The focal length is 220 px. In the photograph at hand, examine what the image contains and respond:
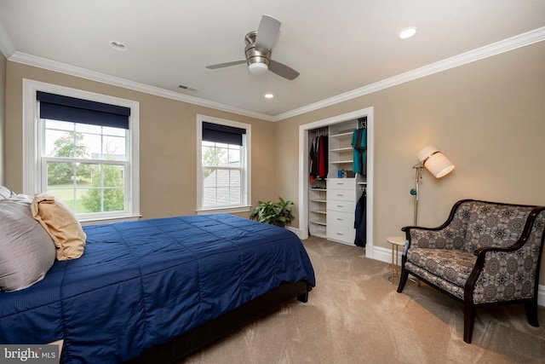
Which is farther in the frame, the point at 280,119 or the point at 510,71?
the point at 280,119

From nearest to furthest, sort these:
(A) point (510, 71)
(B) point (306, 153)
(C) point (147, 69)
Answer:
(A) point (510, 71), (C) point (147, 69), (B) point (306, 153)

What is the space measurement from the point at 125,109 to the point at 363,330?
3813 millimetres

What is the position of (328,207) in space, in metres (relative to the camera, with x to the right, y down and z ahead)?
(1.08, 0.49, 4.30)

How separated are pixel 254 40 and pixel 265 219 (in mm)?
2999

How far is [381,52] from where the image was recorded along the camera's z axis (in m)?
2.41

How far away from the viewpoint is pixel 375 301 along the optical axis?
2184 mm

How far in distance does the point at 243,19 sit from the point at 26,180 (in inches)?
116

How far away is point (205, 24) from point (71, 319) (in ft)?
7.40

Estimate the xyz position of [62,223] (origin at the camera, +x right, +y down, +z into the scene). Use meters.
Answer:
(-1.31, 0.26, 1.39)

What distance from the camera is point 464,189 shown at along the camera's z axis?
2.52 meters

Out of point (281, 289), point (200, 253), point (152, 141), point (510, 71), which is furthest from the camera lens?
point (152, 141)

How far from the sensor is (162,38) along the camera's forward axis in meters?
2.17

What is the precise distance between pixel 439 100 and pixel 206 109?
3432 millimetres

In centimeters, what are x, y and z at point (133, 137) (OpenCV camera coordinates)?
(-200, -64, 321)

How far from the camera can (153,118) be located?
11.1 feet

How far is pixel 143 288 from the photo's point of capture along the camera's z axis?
1.23 metres

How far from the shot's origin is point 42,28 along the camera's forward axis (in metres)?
2.04

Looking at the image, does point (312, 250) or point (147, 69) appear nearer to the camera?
point (147, 69)

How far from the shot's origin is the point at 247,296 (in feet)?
5.37

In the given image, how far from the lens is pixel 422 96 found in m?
2.84

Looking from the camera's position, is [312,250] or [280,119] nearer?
[312,250]

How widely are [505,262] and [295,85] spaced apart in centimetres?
293
